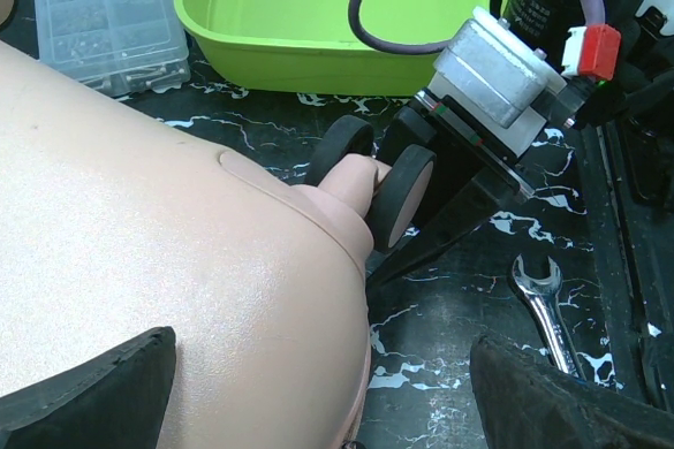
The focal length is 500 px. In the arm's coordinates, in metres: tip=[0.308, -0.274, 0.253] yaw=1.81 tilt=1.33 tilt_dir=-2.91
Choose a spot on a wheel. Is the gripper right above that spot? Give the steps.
Wheel: at (349, 137)
Spot straight below the gripper: (319, 358)
Gap right in the image ≈ 0.012 m
Gap up in the image ≈ 0.109 m
Image right, in the arm's axes = (cos(yaw), sin(yaw)) = (cos(1.81), sin(1.81)) = (-0.237, 0.972)
Image up, in the arm's axes = (-sin(yaw), cos(yaw)) = (-0.972, -0.237)
Move = gap right × image right + gap up × image up = 0.012 × (-0.237, 0.972) + 0.109 × (-0.972, -0.237) = (-0.109, -0.014) m
New position = tip + move = (0.308, -0.274) + (-0.109, -0.014) = (0.199, -0.288) m
Length of the move = √((-0.109)² + (-0.014)²) = 0.110 m
Lined up (within 0.02 m)? 0.110 ≥ 0.02, so no
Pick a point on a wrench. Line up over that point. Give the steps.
Wrench: at (539, 290)
Spot straight below the gripper: (319, 358)
Gap right in the image ≈ 0.185 m
Gap up in the image ≈ 0.126 m
Image right, in the arm's axes = (cos(yaw), sin(yaw)) = (cos(1.81), sin(1.81)) = (-0.237, 0.972)
Image up, in the arm's axes = (-sin(yaw), cos(yaw)) = (-0.972, -0.237)
Move = gap right × image right + gap up × image up = 0.185 × (-0.237, 0.972) + 0.126 × (-0.972, -0.237) = (-0.166, 0.150) m
New position = tip + move = (0.308, -0.274) + (-0.166, 0.150) = (0.142, -0.124) m
Length of the move = √((-0.166)² + 0.150²) = 0.224 m
Lined up to begin with (within 0.02 m)? 0.224 ≥ 0.02, so no
